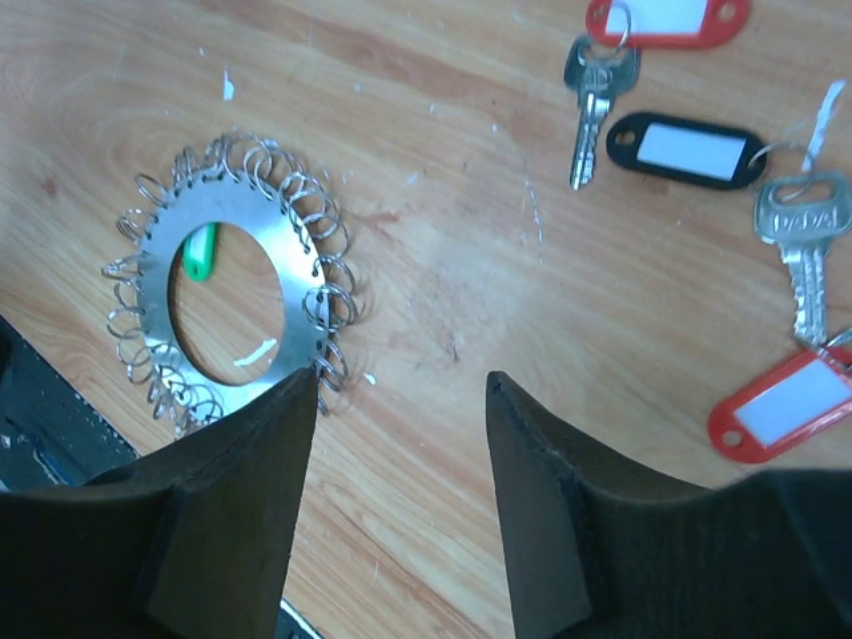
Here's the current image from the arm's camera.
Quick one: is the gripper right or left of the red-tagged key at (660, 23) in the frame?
Left.
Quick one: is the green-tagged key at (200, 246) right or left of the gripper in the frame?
Left.
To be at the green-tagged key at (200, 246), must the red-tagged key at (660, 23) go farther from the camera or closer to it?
Farther.
